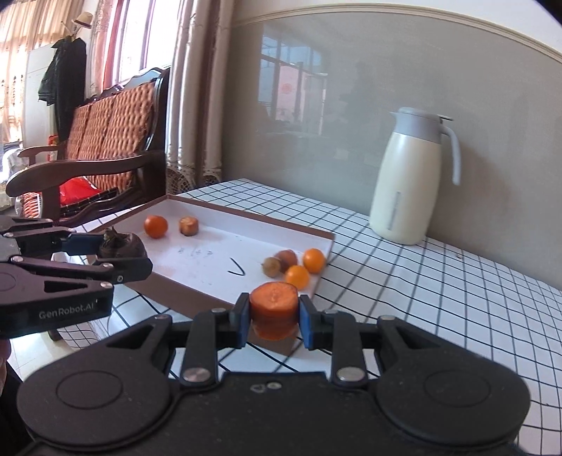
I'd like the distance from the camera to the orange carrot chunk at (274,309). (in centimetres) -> 12.6 cm
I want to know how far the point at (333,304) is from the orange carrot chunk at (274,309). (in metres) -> 0.220 m
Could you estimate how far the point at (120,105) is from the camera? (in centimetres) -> 98.7 cm
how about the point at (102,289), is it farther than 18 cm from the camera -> no
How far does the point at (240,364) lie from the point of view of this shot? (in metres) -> 0.233 m
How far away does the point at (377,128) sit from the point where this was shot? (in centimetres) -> 57.0 cm
